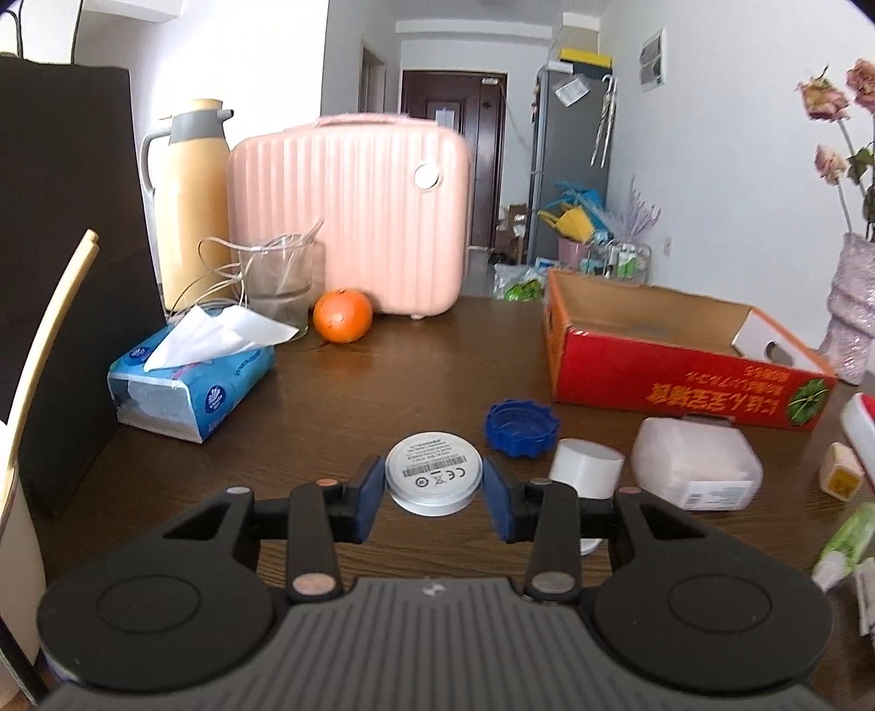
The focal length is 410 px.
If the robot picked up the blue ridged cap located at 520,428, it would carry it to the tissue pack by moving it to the left in the frame.
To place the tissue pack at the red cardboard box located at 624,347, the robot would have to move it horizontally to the right in the image.
